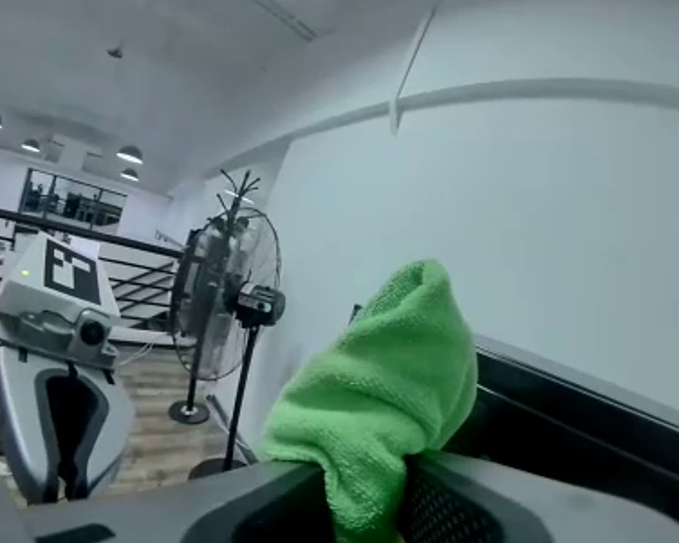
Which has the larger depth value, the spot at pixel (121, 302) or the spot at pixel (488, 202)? The spot at pixel (121, 302).
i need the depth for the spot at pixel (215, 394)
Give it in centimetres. 197 cm.
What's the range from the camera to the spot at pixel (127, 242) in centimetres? 256 cm.
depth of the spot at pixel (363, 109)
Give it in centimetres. 138 cm.
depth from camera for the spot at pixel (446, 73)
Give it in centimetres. 104 cm.
